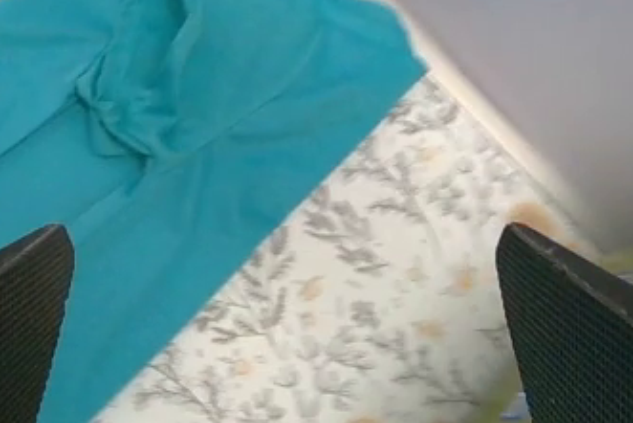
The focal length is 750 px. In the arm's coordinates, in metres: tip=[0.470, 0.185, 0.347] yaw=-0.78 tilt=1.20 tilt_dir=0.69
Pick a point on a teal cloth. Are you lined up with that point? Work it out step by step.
Teal cloth: pixel (171, 83)
Going straight down, the gripper lands at: (156, 338)
Gap right in the image ≈ -0.001 m
Gap up in the image ≈ 0.160 m
Image right, in the arm's axes = (cos(yaw), sin(yaw)) = (cos(-0.78), sin(-0.78)) = (0.711, -0.703)
Image up, in the arm's axes = (-sin(yaw), cos(yaw)) = (0.703, 0.711)
Move = gap right × image right + gap up × image up = -0.001 × (0.711, -0.703) + 0.160 × (0.703, 0.711) = (0.112, 0.114) m
Goal = tip + move = (0.470, 0.185) + (0.112, 0.114) = (0.582, 0.299) m
Length of the move = √(0.112² + 0.114²) = 0.160 m
Lined up (within 0.02 m)? 0.160 ≥ 0.02, so no
